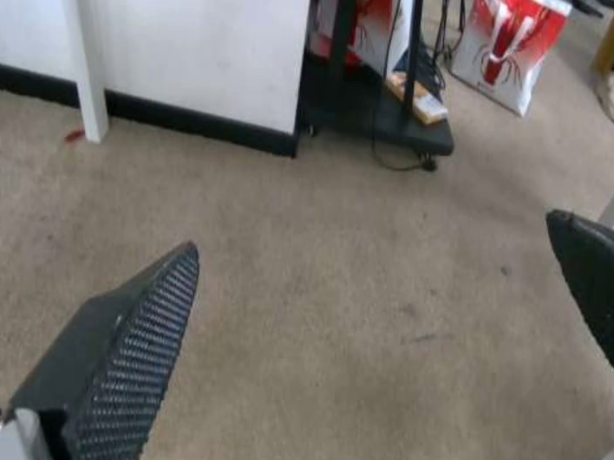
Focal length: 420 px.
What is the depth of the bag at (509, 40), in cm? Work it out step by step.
Actual size ≈ 26.8 cm
Opposite edges: (467, 22), (544, 55)
Size in pixels = √((544 - 467)² + (55 - 22)²) = 84 px
Depth = focal length × actual size / size in pixels = 420 × 26.8 / 84 = 134.0 cm
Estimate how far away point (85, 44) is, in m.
0.81
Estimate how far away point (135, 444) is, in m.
0.09
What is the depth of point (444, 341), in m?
0.80
